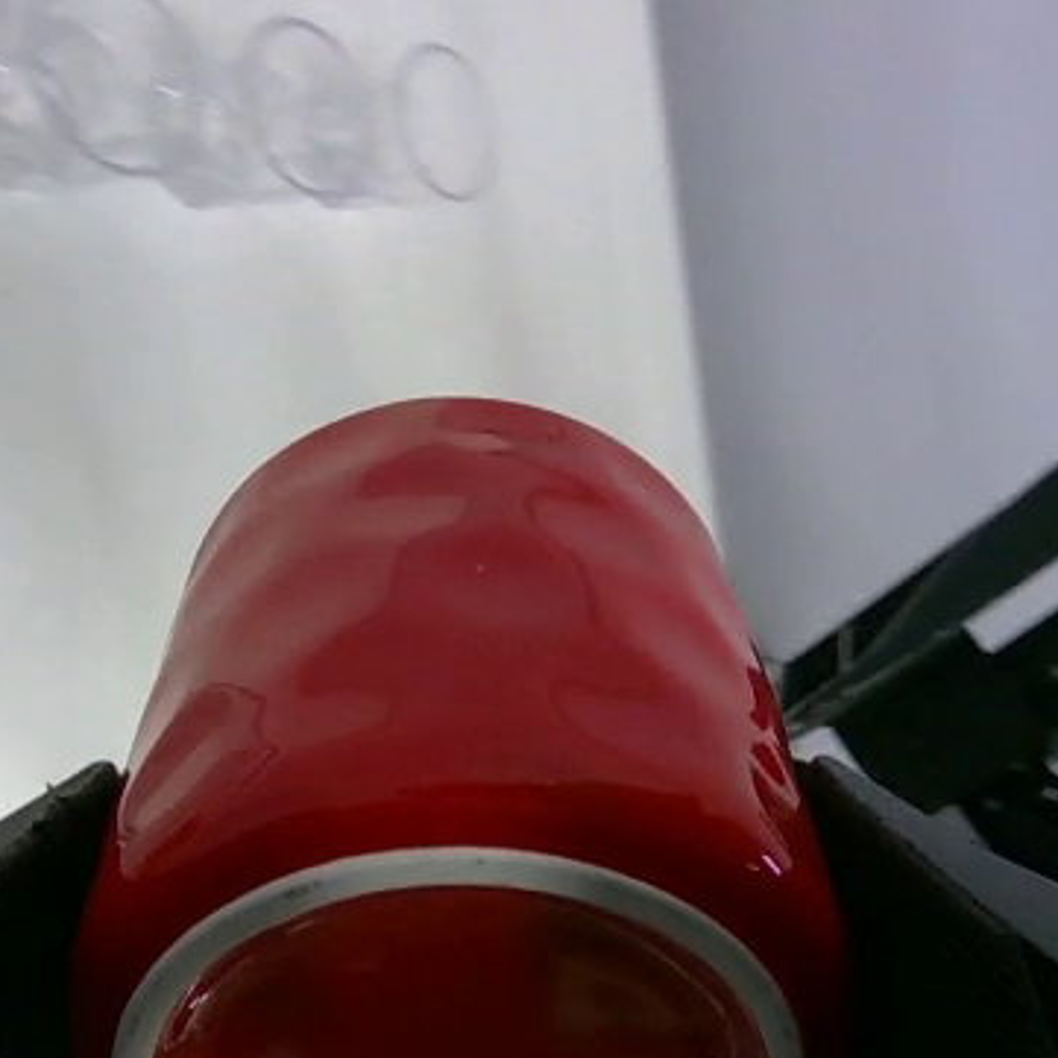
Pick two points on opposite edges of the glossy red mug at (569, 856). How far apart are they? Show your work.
Actual size ≈ 6.7 cm
Edges: (112, 826), (825, 874)
Size in the image = √((825 − 112)² + (874 − 826)²) = 715 px
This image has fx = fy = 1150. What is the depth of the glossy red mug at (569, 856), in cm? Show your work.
Depth = focal length × actual size ÷ size in the image = 1150 × 6.7 ÷ 715 = 10.8 cm
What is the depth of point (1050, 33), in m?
0.67
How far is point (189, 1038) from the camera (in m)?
0.11
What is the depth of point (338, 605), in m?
0.12
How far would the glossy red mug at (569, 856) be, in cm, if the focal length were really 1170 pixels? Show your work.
Depth = focal length × actual size ÷ size in the image = 1170 × 6.7 ÷ 715 = 11.0 cm
